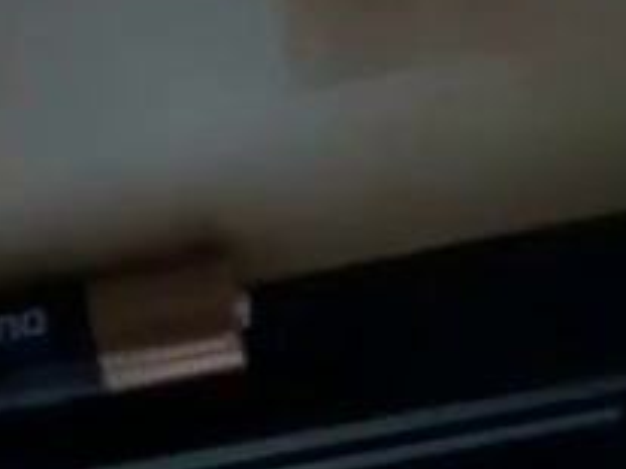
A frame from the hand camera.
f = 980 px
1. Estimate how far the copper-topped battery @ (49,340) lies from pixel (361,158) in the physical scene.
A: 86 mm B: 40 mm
B
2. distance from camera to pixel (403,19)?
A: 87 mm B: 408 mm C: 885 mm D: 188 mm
A
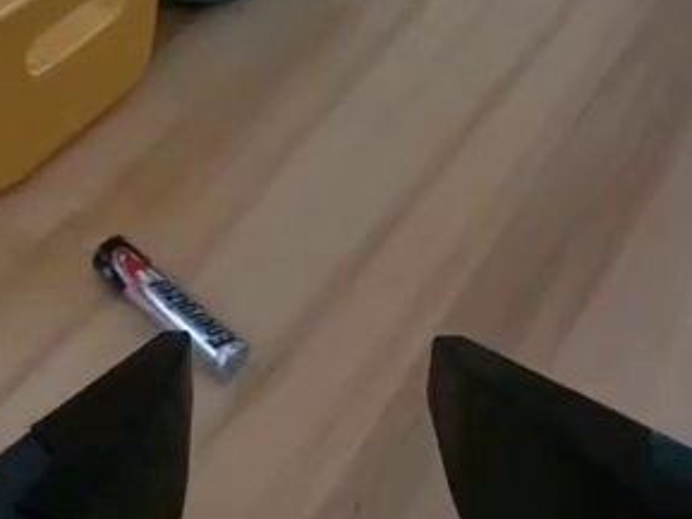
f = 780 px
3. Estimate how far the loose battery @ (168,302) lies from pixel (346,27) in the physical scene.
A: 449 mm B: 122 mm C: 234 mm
B
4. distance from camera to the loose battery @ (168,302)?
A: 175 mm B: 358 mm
A
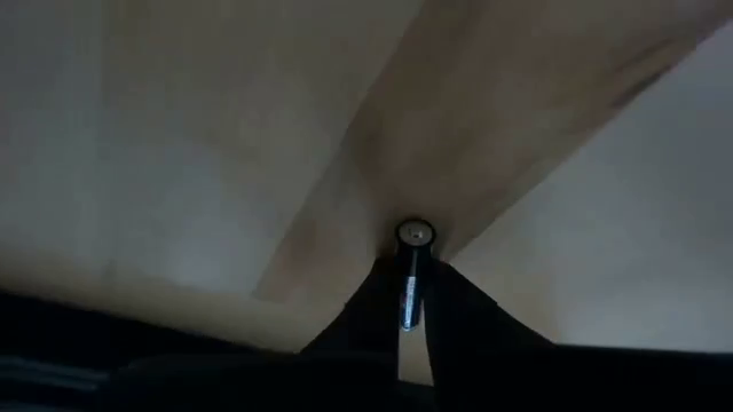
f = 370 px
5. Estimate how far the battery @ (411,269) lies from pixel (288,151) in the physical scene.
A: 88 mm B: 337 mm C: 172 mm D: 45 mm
D
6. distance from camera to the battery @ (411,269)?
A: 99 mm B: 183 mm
A
